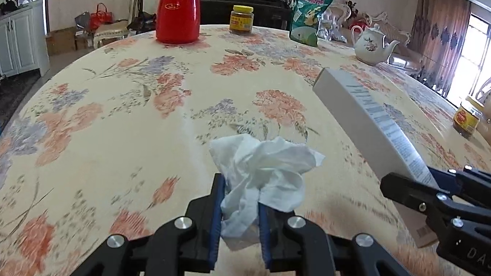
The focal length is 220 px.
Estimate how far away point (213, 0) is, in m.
2.099
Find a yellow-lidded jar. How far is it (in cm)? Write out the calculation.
Location: (241, 19)
Opposite edges: (229, 18), (253, 21)
Size in pixels = √((253 - 229)² + (21 - 18)²) = 24 px
True size ≈ 8.8 cm
Depth = focal length × true size / size in pixels = 220 × 8.8 / 24 = 80.7 cm
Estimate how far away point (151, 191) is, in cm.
19.2
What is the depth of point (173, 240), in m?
0.069
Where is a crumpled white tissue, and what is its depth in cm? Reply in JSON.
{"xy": [265, 173], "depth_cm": 9.8}
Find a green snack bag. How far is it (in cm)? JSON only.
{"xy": [311, 14], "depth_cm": 74.9}
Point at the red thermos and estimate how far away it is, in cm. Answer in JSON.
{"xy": [178, 7], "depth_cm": 55.4}
